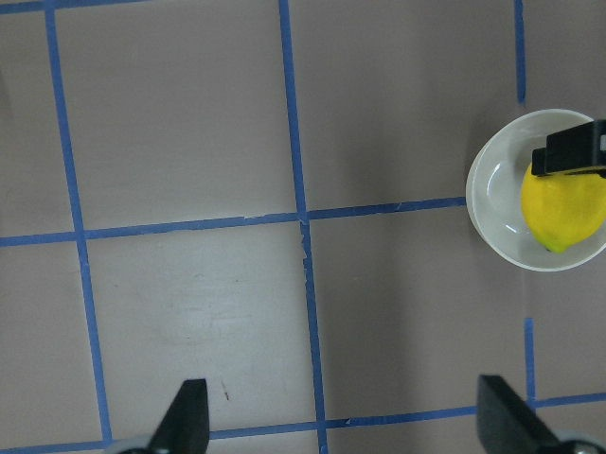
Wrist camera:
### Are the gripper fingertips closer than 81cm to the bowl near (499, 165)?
yes

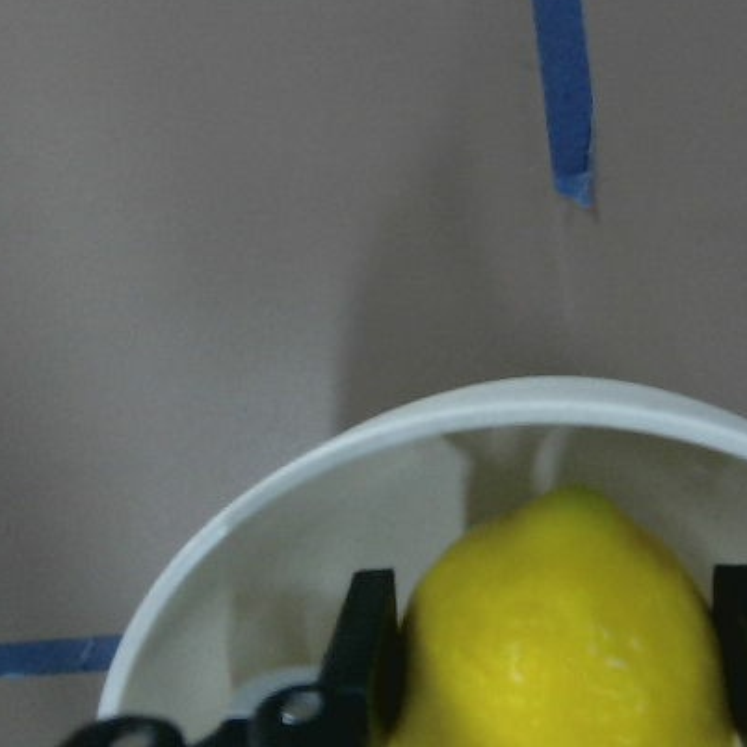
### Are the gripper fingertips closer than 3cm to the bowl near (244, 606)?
no

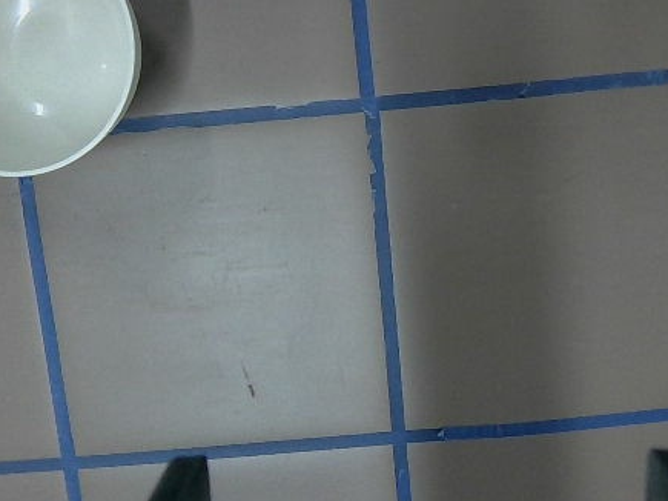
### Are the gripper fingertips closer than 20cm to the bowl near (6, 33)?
no

